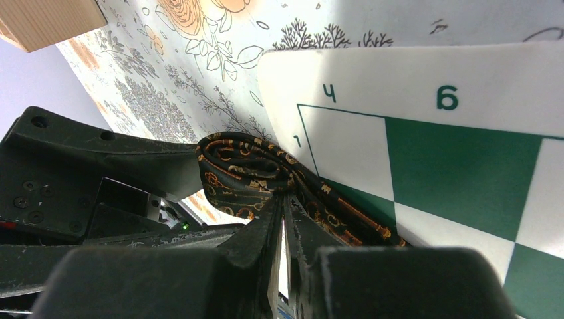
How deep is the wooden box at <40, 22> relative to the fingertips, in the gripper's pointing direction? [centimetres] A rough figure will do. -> 10 cm
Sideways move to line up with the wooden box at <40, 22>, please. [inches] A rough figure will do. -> Left 6 in
